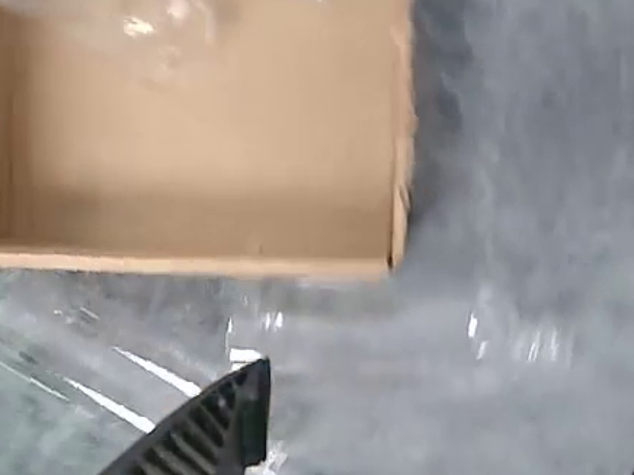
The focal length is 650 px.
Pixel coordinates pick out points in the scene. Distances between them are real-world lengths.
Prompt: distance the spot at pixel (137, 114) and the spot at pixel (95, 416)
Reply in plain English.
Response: Measured in 3D, the distance from the spot at pixel (137, 114) to the spot at pixel (95, 416) is 119 millimeters.

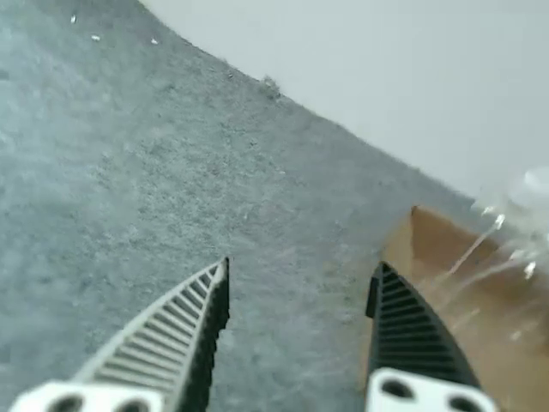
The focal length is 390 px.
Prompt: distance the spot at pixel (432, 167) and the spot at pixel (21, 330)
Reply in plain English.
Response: Measured in 3D, the distance from the spot at pixel (432, 167) to the spot at pixel (21, 330) is 516 millimeters.

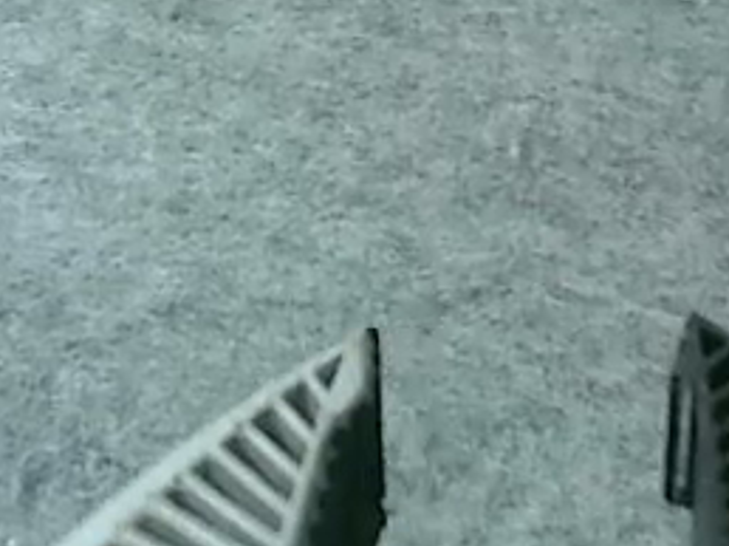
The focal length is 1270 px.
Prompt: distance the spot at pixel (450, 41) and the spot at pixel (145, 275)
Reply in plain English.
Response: Measured in 3D, the distance from the spot at pixel (450, 41) to the spot at pixel (145, 275) is 117 millimeters.

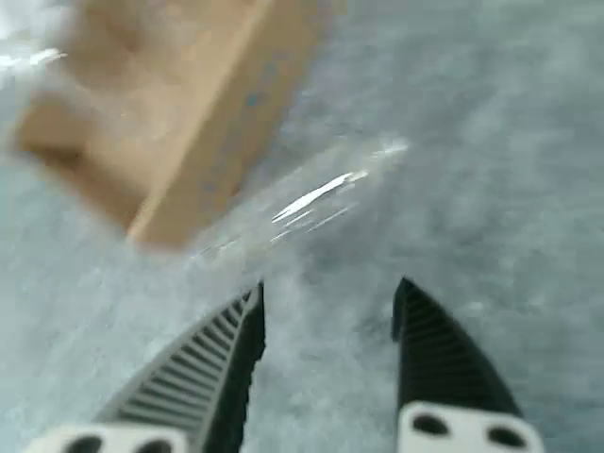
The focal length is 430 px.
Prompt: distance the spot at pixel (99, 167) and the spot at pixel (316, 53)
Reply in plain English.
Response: Measured in 3D, the distance from the spot at pixel (99, 167) to the spot at pixel (316, 53) is 173 millimeters.

